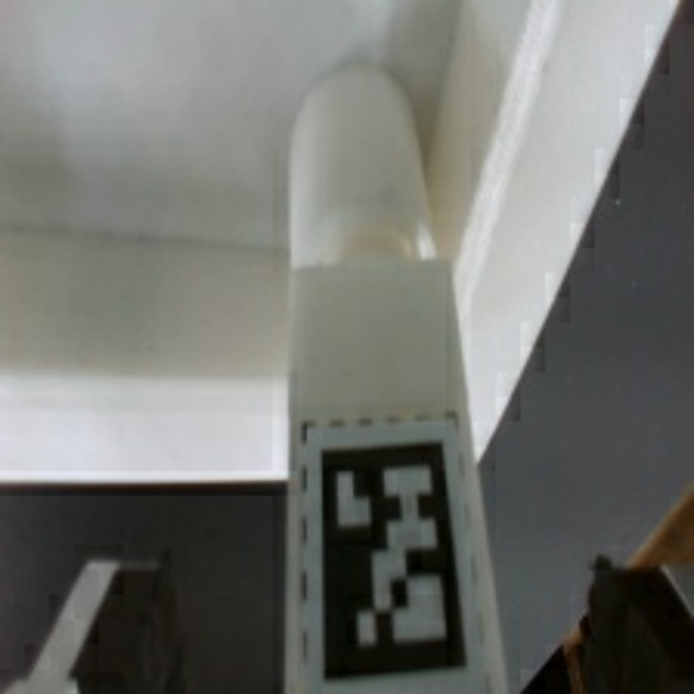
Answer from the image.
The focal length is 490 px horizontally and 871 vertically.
Operator: Which sits closer to the camera, point (187, 286) or point (261, 624), in this frame?
Robot: point (187, 286)
Operator: Is it the case that point (497, 549) is closer to the camera than point (314, 580)?
Robot: No.
Operator: What's the z-distance of point (202, 113) from the camera? Give it in inches. No need to be exact. Digits only.
Robot: 4
Operator: Point (48, 193) — depth? Give it in inches. No need to be exact. Digits only.
Robot: 5
